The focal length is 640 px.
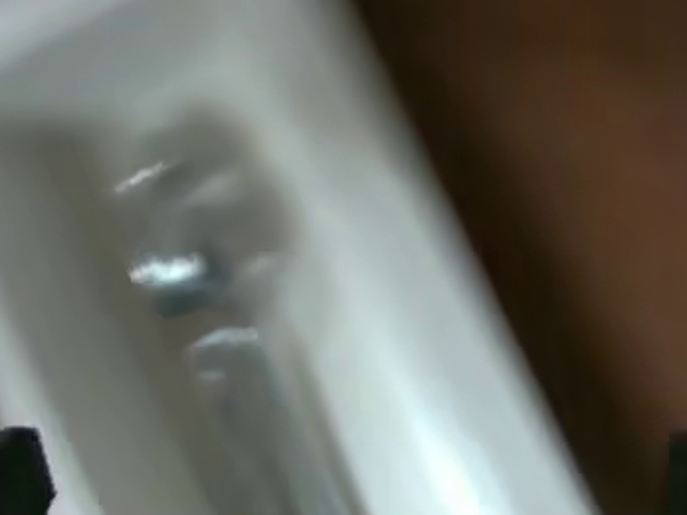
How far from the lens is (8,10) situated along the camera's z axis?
22.8 cm

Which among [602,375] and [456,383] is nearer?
[456,383]

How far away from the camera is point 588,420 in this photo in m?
0.22

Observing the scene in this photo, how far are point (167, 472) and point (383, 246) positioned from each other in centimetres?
10.4

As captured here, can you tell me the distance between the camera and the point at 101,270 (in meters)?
0.22

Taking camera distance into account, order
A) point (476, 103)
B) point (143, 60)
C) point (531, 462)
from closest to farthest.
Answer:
1. point (531, 462)
2. point (143, 60)
3. point (476, 103)

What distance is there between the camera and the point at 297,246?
218mm

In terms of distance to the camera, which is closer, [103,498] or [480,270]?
[103,498]

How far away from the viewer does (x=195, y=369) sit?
21.7cm

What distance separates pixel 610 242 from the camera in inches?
8.86

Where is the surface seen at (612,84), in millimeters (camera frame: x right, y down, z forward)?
(97, -62, 227)

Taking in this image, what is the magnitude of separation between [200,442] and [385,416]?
0.203 feet

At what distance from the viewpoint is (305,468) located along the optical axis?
0.22 m

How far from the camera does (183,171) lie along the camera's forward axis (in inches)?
8.59

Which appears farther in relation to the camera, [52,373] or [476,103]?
[476,103]

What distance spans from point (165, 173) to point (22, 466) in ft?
0.46

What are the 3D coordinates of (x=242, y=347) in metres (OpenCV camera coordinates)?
(-0.034, 0.030, 0.216)

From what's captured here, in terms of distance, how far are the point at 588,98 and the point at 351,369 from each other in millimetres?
128

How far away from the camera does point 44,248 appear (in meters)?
0.20

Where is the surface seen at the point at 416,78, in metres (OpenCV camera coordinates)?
(0.026, -0.064, 0.226)

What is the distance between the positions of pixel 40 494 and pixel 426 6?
19.6 cm

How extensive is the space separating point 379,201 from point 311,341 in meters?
0.06

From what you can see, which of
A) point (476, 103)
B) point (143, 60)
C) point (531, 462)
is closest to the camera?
point (531, 462)
